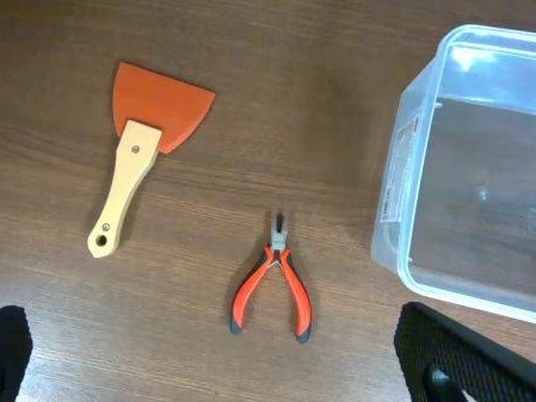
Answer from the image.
### In the image, does the wooden handle at (139, 141) appear to the left of the gripper? Yes or no?
Yes

### Image-space vertical direction of the wooden handle at (139, 141) relative to the container at (486, 224): up or down?
up

### In which horizontal direction in the image must the container at (486, 224) be moved to line up with the gripper?
left

